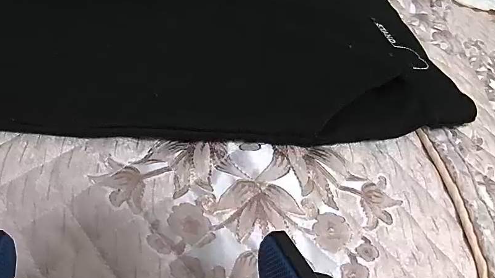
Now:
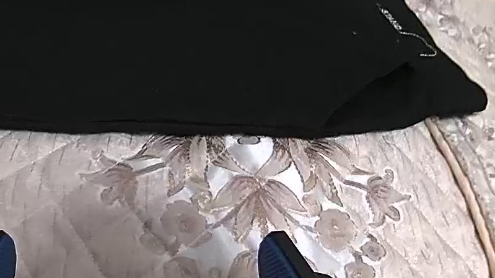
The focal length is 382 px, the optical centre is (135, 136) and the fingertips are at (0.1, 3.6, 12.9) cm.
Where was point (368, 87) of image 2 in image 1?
[362, 97]
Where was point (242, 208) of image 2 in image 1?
[244, 211]
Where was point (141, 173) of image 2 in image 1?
[148, 176]
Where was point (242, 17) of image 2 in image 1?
[243, 28]
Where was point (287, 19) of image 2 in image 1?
[286, 31]
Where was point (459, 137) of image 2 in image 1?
[449, 147]
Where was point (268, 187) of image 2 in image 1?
[268, 191]
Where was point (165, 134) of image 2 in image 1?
[169, 139]
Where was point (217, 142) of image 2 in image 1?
[220, 148]
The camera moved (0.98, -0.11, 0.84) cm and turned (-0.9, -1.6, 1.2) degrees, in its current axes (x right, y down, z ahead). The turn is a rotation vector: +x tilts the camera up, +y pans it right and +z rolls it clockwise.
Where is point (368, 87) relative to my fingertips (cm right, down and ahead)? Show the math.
Match in image 1: (362, 97)
Lens distortion: too large to triangulate
Estimated depth ≈ 21.3 cm
Right of the camera ≈ 15.2 cm
Down from the camera ≈ -3.2 cm
Offset = (right, down, depth) − fingertips = (15.2, -3.2, 21.3) − (0.1, 3.6, 12.9) = (15.1, -6.8, 8.4) cm
Between the fingers? no
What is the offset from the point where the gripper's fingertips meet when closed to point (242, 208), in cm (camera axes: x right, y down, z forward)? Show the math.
Match in image 1: (244, 211)
Lens distortion: small
With the camera's turn undone = (244, 211) rotated by (0.9, 1.6, -1.2) degrees = (257, 203)
Disparity in x = 257 − 242 = 15 px
Pixels from centre = 257 − 135 = 122 px
Depth = (focal length × move right − pixels from centre × move ahead) / disparity = (382 × 0.98 − 122 × 0.84) / 15 = (374.36 − 102.48) / 15 = 271.88 / 15 = 18.1 cm
Right of the camera ≈ 5.3 cm
Down from the camera ≈ 3.6 cm
Offset = (right, down, depth) − fingertips = (5.3, 3.6, 18.1) − (0.1, 3.6, 12.9) = (5.2, 0.0, 5.2) cm
Between the fingers? no
